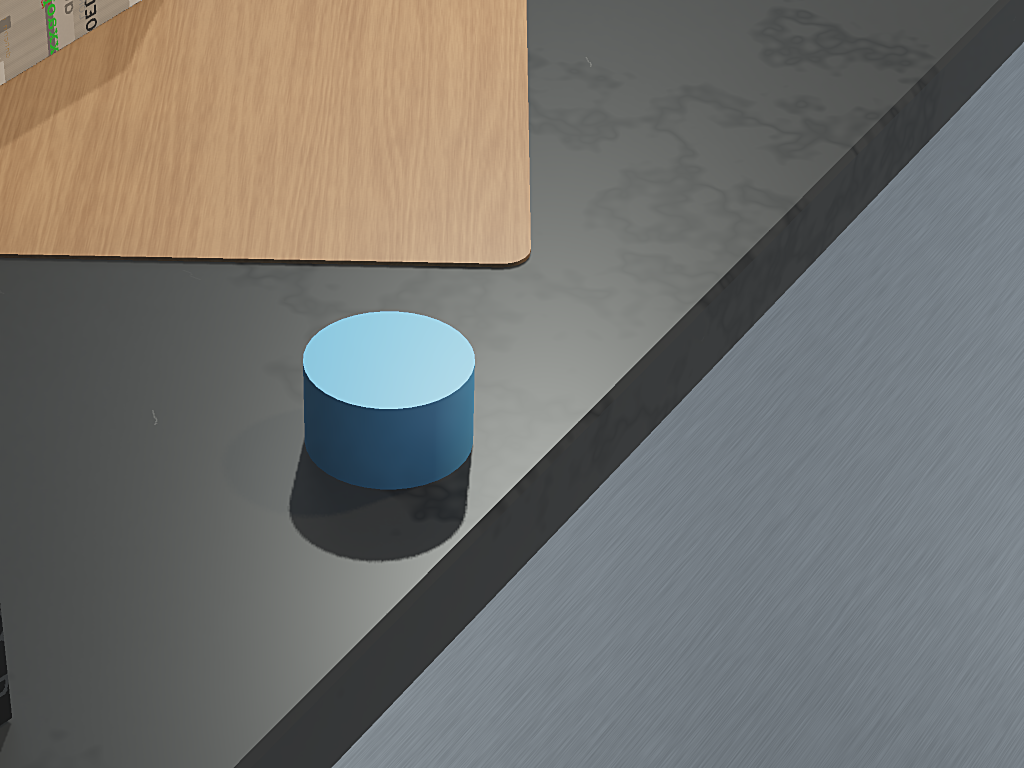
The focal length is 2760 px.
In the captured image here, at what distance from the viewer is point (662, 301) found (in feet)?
2.489

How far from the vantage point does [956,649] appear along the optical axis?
176.8 cm

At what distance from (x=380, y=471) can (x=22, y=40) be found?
9.36 inches

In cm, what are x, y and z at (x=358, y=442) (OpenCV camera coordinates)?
(-3.8, 1.4, 67.9)

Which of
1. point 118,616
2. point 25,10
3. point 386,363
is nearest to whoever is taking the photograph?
point 118,616

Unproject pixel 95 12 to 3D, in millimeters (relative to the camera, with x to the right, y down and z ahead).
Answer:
(-132, -118, 873)

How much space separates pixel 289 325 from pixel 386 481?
0.078 meters

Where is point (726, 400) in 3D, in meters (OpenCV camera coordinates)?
(0.154, 0.012, 1.987)

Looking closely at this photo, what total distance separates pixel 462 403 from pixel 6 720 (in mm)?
142

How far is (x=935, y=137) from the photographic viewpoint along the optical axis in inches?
90.79

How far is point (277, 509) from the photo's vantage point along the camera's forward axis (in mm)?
678

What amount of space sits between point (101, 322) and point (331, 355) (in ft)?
0.279

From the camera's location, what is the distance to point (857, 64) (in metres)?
0.873

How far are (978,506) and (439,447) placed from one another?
1.256 m

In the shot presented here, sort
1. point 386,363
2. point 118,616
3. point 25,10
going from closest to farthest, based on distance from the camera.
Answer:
1. point 118,616
2. point 386,363
3. point 25,10

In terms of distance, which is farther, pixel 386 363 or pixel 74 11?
pixel 74 11

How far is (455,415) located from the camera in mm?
683

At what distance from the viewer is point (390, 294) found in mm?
758

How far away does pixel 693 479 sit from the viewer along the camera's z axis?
190.9 cm

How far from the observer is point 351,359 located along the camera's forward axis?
2.259 ft

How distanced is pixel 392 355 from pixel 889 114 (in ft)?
0.750

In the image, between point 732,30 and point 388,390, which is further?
point 732,30
